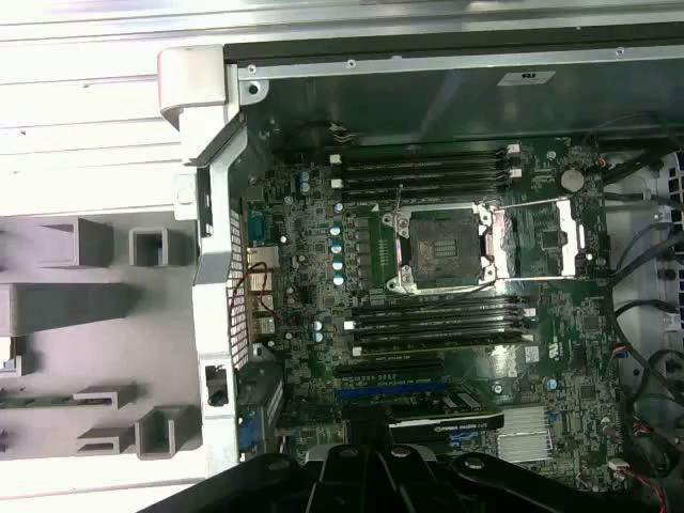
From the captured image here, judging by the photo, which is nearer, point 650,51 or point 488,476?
point 488,476

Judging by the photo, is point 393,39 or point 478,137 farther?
point 478,137

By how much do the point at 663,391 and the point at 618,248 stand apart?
12.9cm

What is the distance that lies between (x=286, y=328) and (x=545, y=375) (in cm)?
22.3

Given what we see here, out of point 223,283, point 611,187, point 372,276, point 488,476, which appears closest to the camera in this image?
point 488,476

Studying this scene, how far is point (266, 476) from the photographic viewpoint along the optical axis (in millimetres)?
104

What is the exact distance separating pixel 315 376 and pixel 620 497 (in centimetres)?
27.8

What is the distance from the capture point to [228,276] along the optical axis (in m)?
0.21

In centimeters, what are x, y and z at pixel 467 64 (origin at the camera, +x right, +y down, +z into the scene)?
(6.5, -10.1, 21.4)

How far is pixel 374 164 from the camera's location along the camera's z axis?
1.183 ft

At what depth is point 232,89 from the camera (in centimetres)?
21.2

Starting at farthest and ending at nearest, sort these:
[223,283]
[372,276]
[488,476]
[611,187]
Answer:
[611,187] → [372,276] → [223,283] → [488,476]

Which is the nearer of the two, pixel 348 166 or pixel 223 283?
pixel 223 283

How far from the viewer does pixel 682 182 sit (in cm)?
35.8

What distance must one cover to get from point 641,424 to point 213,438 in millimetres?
351

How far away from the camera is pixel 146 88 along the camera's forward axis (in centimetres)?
37.9

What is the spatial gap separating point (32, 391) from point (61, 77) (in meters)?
0.28

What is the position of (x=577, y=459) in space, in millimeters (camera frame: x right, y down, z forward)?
(202, 167, 356)

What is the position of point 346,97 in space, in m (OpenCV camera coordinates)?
(0.004, -0.098, 0.251)

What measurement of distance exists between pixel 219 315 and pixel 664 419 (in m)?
0.39

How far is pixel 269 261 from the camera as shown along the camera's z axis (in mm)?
328

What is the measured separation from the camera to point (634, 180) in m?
0.38

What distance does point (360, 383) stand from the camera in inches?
13.96
